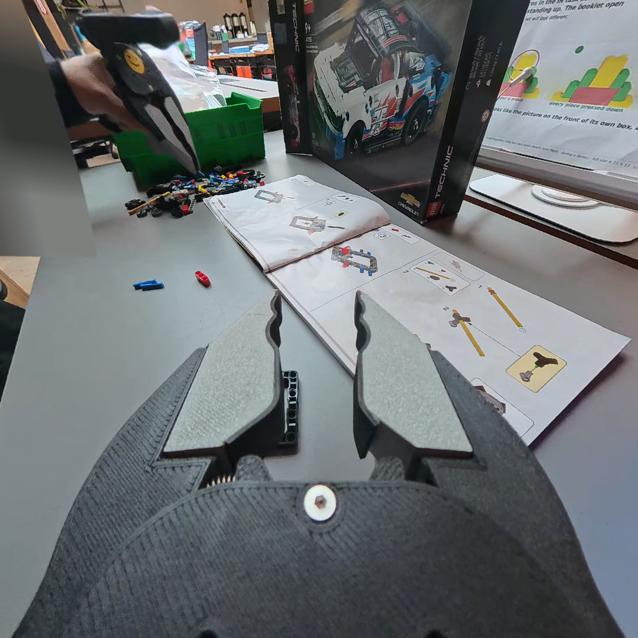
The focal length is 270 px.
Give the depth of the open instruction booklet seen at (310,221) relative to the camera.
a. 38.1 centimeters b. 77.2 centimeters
a
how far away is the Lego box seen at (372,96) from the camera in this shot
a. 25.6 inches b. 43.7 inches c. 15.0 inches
c
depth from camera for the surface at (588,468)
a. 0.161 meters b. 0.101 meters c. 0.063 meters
a
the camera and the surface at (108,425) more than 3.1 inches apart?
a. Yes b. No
a
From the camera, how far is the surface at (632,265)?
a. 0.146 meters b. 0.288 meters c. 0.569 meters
b
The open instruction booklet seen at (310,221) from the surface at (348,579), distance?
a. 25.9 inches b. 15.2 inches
b
